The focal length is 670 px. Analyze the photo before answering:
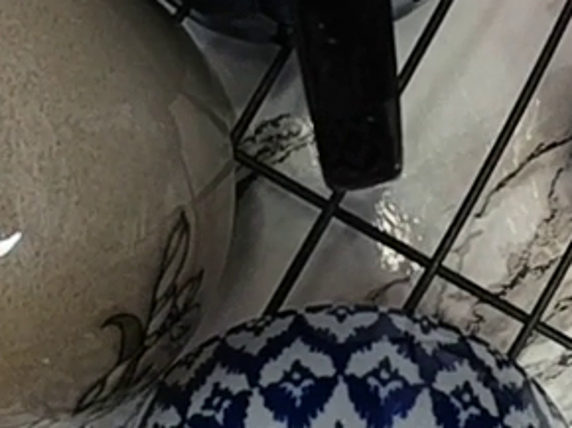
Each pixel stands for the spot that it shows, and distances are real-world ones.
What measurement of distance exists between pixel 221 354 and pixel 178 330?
0.033 ft

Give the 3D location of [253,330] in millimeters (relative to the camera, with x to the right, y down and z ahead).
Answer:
(-7, 24, 135)

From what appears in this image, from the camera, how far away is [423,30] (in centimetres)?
15.0

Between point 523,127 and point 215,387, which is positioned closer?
point 215,387

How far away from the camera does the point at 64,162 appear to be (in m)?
0.096

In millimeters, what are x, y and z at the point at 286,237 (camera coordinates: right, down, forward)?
(0, 6, 169)

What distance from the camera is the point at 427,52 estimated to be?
166 mm

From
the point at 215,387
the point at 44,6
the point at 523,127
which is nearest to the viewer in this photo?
the point at 44,6

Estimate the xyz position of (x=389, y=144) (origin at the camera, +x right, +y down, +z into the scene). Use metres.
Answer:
(0.017, -0.011, 0.108)

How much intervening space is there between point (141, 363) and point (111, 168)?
42mm

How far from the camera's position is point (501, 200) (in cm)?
16.4

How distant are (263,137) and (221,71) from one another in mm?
20

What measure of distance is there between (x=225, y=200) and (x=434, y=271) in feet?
0.198

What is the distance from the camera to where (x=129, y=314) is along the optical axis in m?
0.111

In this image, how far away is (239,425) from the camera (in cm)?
10.9

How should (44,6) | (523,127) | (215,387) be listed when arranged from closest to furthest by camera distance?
(44,6) → (215,387) → (523,127)

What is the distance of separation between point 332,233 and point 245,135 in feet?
0.110

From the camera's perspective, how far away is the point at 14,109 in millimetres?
91

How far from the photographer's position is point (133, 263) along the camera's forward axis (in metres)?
0.108

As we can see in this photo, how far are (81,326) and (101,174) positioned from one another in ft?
0.082

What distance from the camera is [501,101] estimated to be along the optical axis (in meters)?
0.164

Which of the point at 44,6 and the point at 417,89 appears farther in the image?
the point at 417,89

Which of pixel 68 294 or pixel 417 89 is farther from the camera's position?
pixel 417 89
